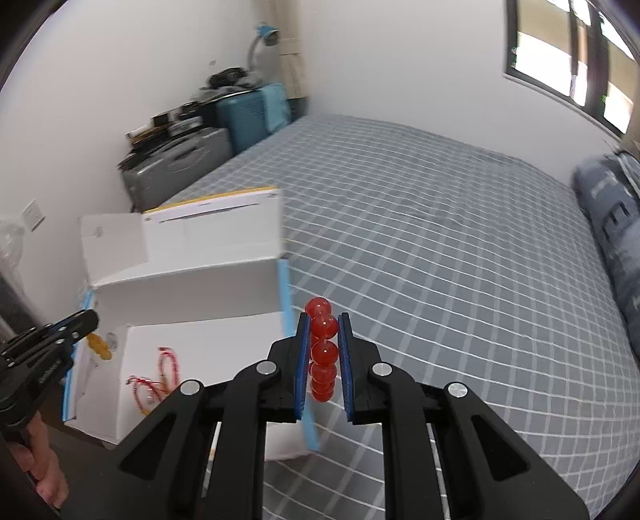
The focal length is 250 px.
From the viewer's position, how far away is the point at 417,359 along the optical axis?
1.067 ft

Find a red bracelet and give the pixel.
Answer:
(323, 352)

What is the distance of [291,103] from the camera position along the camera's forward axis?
1.082 meters

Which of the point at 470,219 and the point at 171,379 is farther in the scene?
the point at 470,219

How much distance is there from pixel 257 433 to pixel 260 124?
1177 mm

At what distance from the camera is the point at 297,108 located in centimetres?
116.1

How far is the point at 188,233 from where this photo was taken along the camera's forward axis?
1.596 feet

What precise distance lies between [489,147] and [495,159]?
0.312 feet

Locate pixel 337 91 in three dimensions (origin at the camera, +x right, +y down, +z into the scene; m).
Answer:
(0.048, -0.855, 1.027)

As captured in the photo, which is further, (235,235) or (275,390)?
(235,235)

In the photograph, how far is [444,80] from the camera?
2.491 ft

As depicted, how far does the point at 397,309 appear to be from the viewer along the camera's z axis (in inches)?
15.49

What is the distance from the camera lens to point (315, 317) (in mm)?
117

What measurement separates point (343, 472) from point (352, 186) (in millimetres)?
682

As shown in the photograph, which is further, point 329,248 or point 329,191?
point 329,191

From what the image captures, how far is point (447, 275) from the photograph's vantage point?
450mm

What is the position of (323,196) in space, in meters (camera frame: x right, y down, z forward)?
(-0.012, -0.178, 0.664)
